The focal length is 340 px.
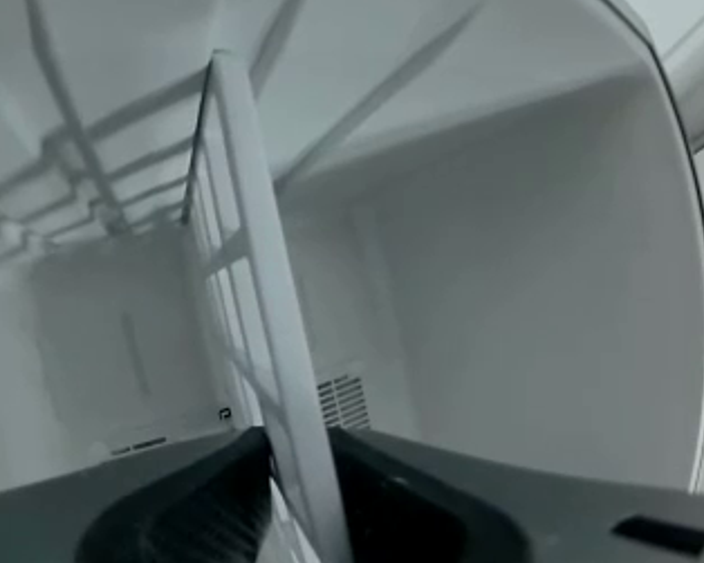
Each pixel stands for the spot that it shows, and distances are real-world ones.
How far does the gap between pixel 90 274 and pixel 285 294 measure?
0.676 ft

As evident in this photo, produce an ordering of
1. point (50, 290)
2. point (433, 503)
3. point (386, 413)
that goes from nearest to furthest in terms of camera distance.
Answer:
1. point (433, 503)
2. point (50, 290)
3. point (386, 413)

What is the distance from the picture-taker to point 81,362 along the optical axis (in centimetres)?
19.6

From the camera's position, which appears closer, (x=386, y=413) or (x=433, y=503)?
(x=433, y=503)

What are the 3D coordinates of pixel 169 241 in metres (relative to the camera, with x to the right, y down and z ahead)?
(-0.128, -0.028, 0.216)

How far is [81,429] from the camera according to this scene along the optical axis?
0.196 meters

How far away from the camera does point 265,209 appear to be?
0.248ft

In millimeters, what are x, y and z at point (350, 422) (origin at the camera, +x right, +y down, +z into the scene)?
(1, 125, 290)

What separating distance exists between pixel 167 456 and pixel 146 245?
7.13 inches

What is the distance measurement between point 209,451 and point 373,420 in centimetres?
23.9

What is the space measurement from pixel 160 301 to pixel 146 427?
0.097 meters

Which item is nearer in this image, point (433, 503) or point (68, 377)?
point (433, 503)

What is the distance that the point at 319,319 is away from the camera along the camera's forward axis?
11.09 inches

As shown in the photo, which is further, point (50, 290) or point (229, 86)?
point (50, 290)

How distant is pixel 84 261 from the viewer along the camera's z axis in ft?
0.637

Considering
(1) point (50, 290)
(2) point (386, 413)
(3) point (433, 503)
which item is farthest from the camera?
(2) point (386, 413)

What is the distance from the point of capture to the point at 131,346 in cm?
20.9

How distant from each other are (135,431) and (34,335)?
0.105 metres

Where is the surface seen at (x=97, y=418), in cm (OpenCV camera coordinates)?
(-18.4, 10.6, 20.0)

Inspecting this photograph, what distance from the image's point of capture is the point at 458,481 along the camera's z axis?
71mm

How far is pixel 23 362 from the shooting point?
17.9cm

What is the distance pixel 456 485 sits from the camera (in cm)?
6.9

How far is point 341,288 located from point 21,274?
25.4cm
